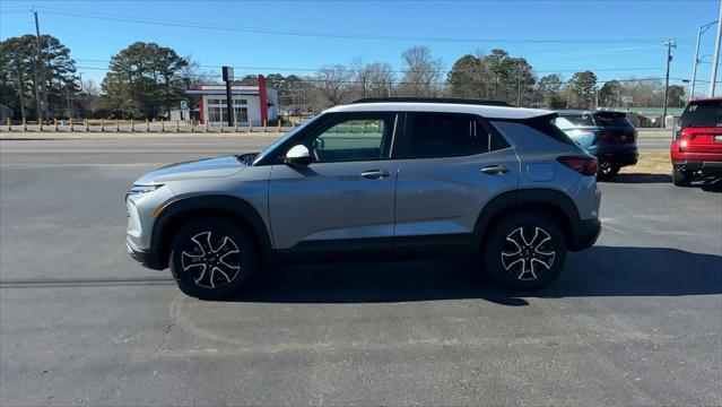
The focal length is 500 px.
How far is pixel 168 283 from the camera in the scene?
16.5 feet

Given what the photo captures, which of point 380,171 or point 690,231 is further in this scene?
point 690,231

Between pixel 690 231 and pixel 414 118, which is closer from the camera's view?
pixel 414 118

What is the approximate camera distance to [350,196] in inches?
171

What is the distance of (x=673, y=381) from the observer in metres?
3.21

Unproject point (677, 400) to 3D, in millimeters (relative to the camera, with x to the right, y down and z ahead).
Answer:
(1896, 1181, 2996)

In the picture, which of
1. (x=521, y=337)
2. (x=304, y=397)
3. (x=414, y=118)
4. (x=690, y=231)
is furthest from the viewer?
(x=690, y=231)

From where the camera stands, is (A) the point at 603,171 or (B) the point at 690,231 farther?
(A) the point at 603,171

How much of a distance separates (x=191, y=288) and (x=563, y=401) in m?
3.17

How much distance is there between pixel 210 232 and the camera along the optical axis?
440cm

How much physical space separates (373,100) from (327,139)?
2.25 feet

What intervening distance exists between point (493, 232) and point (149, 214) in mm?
3072

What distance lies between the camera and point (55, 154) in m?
20.5

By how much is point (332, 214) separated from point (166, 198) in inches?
56.1

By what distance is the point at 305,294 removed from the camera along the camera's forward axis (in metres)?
4.72

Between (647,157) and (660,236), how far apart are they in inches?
460

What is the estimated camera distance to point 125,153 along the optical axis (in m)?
20.9

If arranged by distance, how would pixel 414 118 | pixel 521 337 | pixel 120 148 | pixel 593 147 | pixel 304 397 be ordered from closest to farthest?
pixel 304 397 → pixel 521 337 → pixel 414 118 → pixel 593 147 → pixel 120 148

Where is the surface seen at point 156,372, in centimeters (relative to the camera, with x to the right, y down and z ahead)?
(-137, 113, 335)

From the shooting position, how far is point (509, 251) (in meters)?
4.66

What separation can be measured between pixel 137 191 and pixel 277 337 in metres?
1.84

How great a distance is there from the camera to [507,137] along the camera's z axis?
4.55 meters

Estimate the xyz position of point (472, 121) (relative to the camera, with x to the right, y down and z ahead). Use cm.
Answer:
(102, -75, 457)
